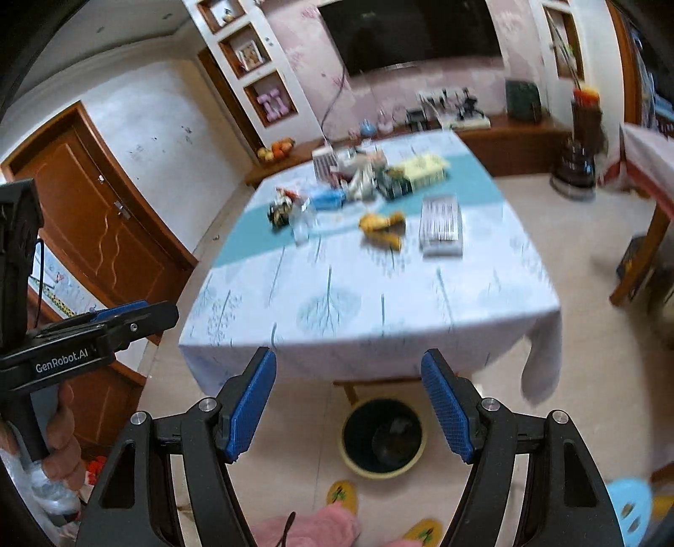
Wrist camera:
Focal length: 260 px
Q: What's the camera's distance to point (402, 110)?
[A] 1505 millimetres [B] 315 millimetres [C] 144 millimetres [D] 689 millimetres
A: [A]
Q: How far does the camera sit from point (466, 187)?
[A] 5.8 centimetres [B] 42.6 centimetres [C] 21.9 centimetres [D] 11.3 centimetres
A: [B]
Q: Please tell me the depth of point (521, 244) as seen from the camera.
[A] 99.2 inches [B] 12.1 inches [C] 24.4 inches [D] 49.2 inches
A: [B]
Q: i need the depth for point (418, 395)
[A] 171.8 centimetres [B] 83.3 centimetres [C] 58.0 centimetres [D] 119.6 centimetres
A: [B]
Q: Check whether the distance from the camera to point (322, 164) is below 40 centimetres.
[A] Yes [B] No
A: [B]
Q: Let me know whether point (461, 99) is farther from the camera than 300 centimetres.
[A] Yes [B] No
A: [B]
